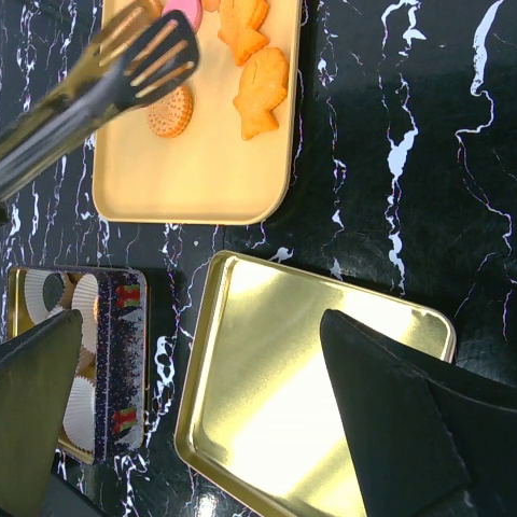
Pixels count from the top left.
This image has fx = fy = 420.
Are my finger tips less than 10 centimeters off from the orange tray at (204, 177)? Nope
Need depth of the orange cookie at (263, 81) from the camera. About 29.3 centimeters
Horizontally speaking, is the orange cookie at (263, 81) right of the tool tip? Yep
